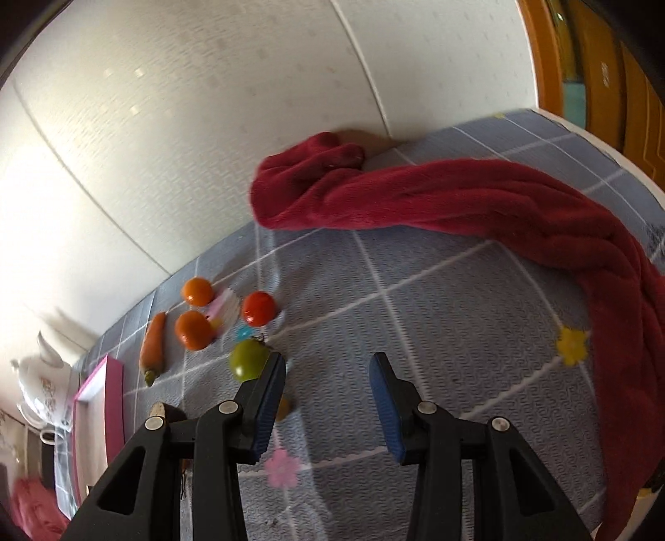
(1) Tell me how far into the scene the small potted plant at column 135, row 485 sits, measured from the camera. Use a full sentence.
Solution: I can't spot any small potted plant.
